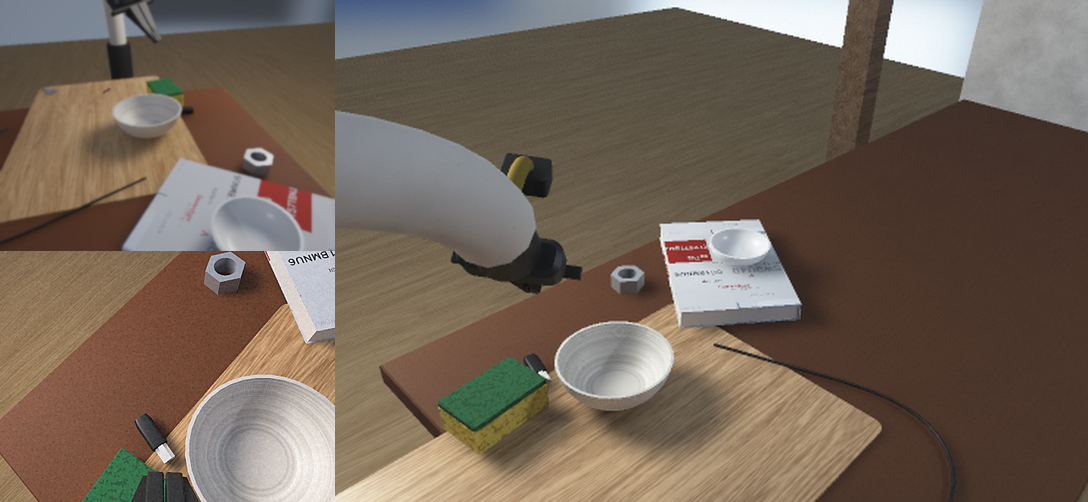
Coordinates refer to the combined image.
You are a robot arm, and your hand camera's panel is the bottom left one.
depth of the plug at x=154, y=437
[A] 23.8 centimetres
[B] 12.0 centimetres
[A]
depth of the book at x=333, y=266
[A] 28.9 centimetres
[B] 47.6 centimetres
[A]
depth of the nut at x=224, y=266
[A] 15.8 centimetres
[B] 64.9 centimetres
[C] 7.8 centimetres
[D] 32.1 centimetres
[D]
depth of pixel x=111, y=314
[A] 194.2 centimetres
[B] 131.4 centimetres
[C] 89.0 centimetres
[B]
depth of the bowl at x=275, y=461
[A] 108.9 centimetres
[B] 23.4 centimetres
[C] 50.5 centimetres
[B]
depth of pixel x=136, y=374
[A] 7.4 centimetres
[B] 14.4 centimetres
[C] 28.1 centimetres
[C]
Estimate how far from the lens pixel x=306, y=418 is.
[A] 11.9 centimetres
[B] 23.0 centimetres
[B]
